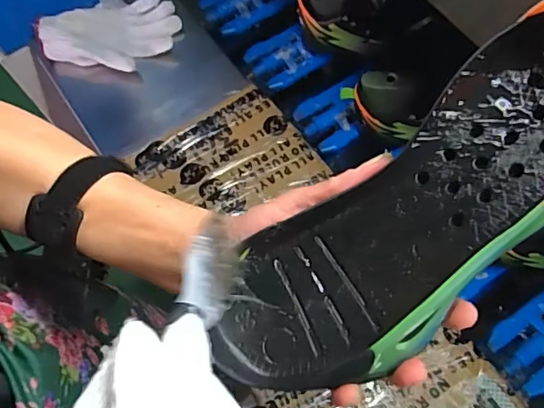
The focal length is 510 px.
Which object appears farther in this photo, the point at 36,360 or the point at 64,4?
the point at 64,4

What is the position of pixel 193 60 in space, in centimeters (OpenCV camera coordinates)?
(-11.8, -21.8, 80.7)

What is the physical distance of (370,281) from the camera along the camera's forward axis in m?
0.25

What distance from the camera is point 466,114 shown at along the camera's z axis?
0.23 metres

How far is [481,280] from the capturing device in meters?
0.63

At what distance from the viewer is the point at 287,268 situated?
0.28 metres

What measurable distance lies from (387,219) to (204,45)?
2.067 feet

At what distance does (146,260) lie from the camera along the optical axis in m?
0.32

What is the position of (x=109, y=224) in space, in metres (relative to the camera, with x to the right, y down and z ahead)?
(-0.100, 0.014, 0.320)

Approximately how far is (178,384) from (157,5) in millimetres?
726

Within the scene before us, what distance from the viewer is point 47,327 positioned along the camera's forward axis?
0.37 meters

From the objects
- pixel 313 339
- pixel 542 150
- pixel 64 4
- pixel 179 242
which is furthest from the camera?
pixel 64 4

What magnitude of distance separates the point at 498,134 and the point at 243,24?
0.70 m

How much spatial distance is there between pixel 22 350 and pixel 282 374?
0.610 feet

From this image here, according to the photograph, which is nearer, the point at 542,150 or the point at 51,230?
the point at 542,150

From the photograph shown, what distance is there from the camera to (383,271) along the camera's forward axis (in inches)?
9.66

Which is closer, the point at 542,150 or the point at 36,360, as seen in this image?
the point at 542,150

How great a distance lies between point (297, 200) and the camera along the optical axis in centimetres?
28.0

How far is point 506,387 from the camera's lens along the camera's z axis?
540mm

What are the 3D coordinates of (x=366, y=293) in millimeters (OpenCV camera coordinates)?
(47, 45, 248)

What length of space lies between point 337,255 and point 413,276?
0.153 feet

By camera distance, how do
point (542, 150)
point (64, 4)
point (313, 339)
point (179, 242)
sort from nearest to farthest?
point (542, 150) < point (313, 339) < point (179, 242) < point (64, 4)

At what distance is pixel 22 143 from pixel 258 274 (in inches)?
6.88
